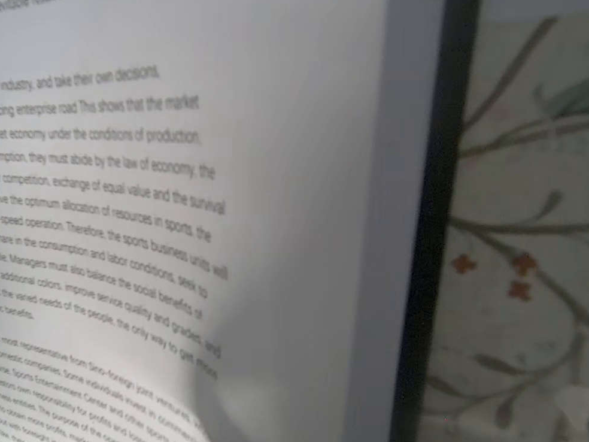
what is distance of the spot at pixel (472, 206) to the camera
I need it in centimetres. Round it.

8 cm.

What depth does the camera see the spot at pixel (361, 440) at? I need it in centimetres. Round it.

10 cm.

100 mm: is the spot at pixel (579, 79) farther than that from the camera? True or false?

False.

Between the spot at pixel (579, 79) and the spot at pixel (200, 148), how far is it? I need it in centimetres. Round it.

7 cm.

